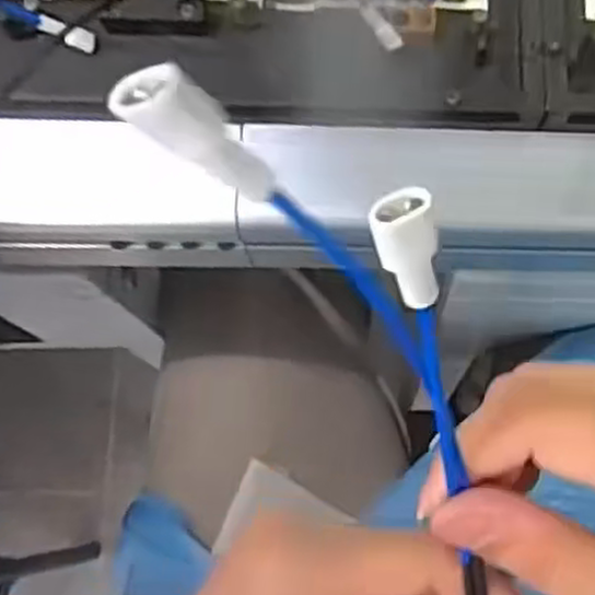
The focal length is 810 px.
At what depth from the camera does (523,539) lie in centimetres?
18.2

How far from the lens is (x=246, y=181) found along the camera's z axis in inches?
4.29

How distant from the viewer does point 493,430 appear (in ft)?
0.598

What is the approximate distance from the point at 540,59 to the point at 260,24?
12.6 centimetres

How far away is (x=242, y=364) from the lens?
56.9cm

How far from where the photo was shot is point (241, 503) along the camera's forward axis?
0.504 meters

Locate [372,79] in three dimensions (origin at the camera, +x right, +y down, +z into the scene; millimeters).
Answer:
(36, -99, 382)

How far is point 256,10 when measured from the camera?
379 millimetres

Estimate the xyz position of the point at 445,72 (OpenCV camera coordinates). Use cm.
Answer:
(6.9, -10.2, 37.5)

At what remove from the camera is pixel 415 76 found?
0.379 meters

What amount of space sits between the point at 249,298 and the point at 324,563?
38.0 cm

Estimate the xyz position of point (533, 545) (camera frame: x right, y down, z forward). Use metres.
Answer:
(0.056, 0.059, 0.182)

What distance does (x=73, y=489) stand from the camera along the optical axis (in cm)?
111.9

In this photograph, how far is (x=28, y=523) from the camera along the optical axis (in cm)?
109.5
